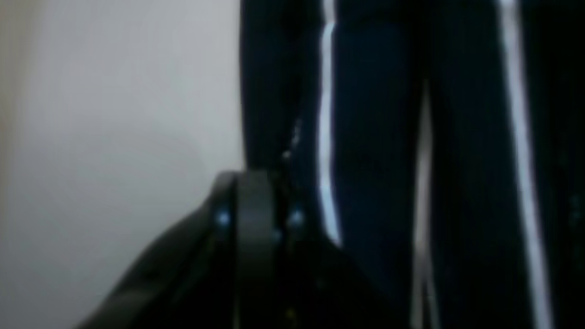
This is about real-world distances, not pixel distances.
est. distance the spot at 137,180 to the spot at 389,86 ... 8.5 centimeters
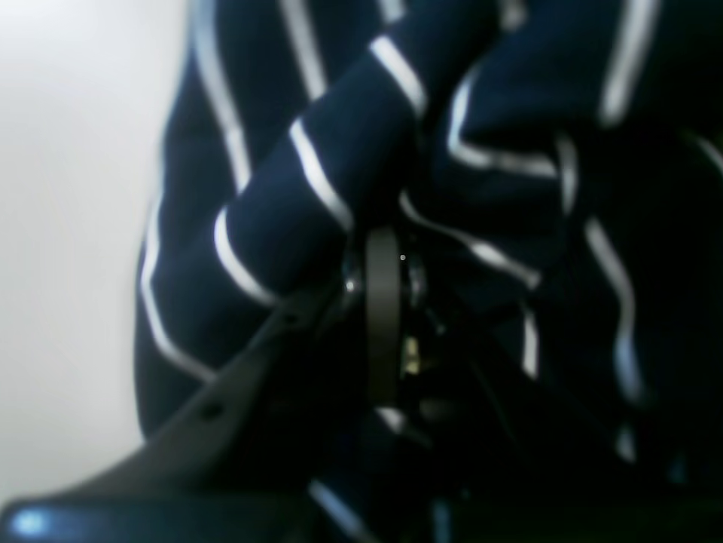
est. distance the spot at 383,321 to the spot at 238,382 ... 3.8 centimeters
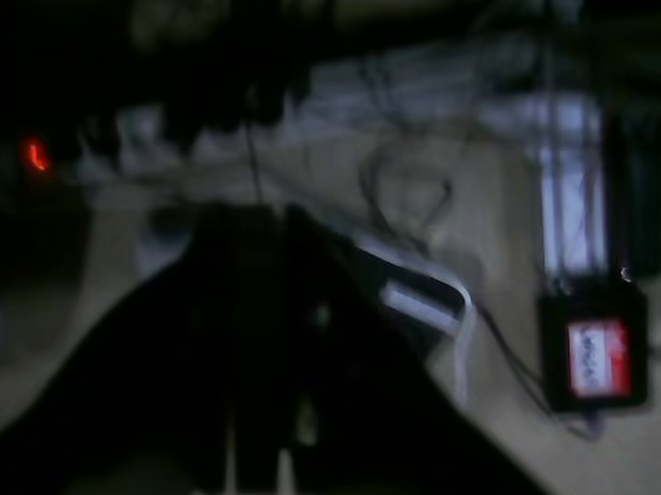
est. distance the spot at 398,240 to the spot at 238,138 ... 21.3 centimeters
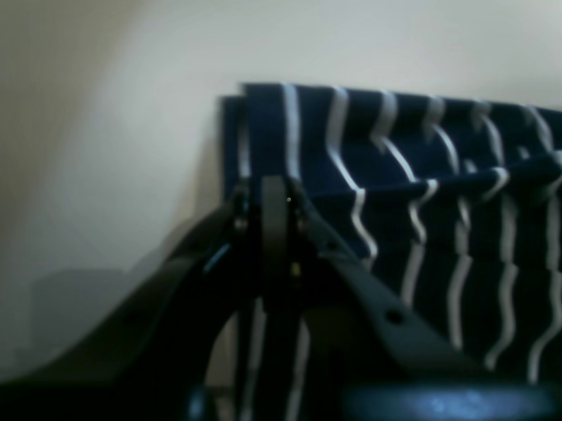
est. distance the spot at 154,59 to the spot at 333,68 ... 9.5 centimeters
